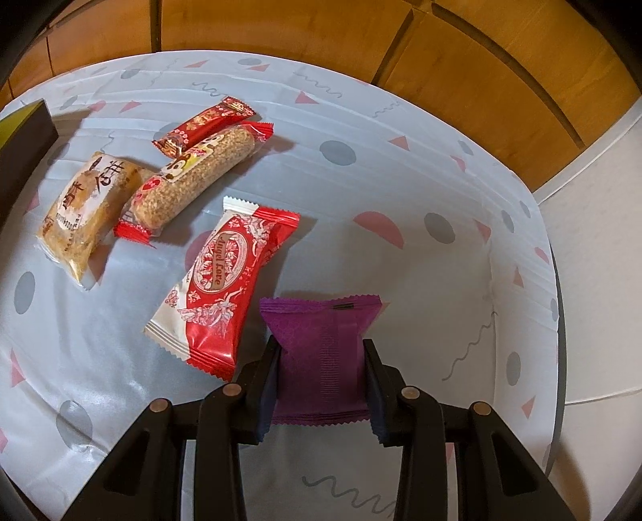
Q1. Depth-wise, how much farther is the spot at (344,76) than the spot at (407,432)?
A1. 186 mm

Q2. What's the camera depth reading for the spot at (363,427)?
A2. 115 mm

Q3. Can you tell how far the spot at (356,172) is from the camera?
A3. 178 mm

Q4. Estimate how far from the lens the spot at (276,311) is.
A4. 107 mm

Q5. In this picture, how far from the camera is the spot at (141,300)?
A5. 105 mm

Q6. Is the spot at (288,200) out past 200 mm from the camera? (Y/N)
A6. N

